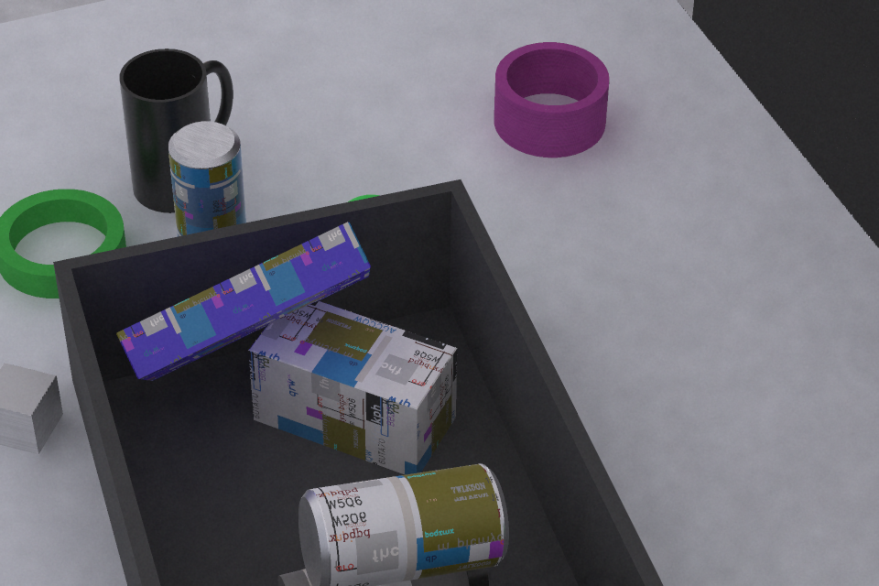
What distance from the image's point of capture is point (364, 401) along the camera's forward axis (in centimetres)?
145.1

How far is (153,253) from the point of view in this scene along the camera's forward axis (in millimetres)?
1479

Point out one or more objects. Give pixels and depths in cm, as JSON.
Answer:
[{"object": "block", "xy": [27, 407], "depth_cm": 147.7}]

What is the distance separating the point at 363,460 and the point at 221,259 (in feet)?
0.577

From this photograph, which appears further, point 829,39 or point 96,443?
point 829,39

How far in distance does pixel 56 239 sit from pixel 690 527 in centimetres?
56.0

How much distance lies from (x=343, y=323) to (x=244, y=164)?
28.9 centimetres

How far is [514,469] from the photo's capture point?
4.890 ft

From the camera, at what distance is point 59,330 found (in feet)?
5.221

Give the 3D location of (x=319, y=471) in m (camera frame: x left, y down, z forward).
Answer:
(0.085, 0.126, 1.488)

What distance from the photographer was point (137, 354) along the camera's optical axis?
1.410 metres

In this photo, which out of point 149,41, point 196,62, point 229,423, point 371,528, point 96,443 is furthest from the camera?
point 149,41

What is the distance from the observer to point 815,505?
1472 millimetres

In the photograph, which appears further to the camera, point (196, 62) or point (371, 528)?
point (196, 62)

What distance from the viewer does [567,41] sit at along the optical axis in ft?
6.090

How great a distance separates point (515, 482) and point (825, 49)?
66.5cm

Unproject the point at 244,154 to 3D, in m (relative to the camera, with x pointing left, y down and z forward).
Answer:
(0.161, -0.115, 1.742)

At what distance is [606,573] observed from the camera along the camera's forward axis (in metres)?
1.344
